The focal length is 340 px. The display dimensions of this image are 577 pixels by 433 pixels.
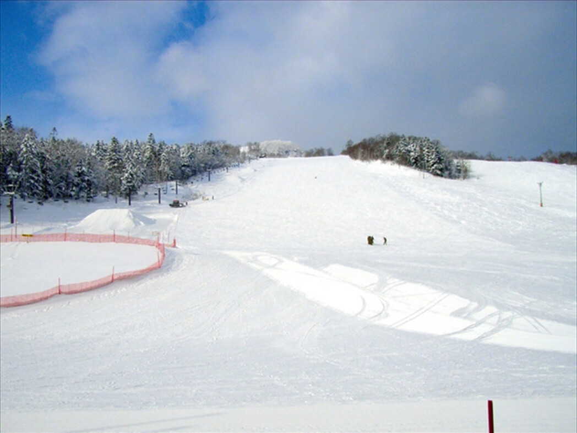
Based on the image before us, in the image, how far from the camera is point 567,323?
13.7 metres

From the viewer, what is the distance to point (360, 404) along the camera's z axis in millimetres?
7551

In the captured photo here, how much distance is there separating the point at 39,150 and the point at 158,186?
25912 millimetres

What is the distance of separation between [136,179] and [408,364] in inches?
2542

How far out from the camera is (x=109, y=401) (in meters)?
7.82

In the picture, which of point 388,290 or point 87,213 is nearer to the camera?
point 388,290

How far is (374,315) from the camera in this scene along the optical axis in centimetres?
1463

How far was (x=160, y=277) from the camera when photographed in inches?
774

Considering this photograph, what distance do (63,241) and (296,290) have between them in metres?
20.1

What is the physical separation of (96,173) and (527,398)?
72756 mm

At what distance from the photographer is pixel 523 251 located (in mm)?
29328

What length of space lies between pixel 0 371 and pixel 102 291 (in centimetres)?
734

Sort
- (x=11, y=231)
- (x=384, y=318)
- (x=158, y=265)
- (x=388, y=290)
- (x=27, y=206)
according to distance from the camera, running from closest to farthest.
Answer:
(x=384, y=318), (x=388, y=290), (x=158, y=265), (x=11, y=231), (x=27, y=206)

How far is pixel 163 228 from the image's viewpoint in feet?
132

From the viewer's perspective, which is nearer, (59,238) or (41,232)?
(59,238)

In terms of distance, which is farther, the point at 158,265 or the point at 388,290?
the point at 158,265

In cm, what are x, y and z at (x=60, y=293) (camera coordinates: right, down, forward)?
(-1075, 364, 1622)

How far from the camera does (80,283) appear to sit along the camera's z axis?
17.6 metres

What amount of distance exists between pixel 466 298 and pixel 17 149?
64.0 meters

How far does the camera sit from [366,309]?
50.1 feet

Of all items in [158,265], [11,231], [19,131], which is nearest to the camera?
[158,265]

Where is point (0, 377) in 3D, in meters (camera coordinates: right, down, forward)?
(-7.87, 4.38, 9.41)

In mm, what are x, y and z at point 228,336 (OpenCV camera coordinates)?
(-2161, 4353, 12461)
